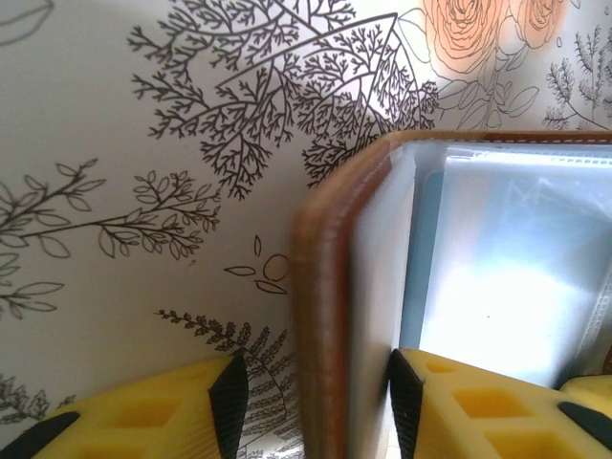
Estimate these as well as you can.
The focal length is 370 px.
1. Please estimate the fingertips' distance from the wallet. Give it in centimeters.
5.1
